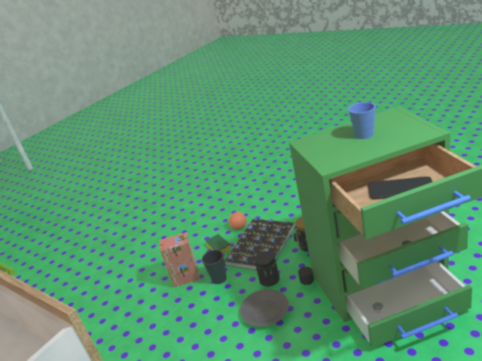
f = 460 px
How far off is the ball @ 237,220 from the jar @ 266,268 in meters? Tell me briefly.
My estimate is 0.34 m.
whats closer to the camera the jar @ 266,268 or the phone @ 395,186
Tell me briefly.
Pretty sure it's the phone.
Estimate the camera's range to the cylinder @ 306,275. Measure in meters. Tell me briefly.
Somewhere near 1.41 m.
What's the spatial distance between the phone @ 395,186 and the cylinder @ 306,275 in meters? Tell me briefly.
They're about 0.46 m apart.
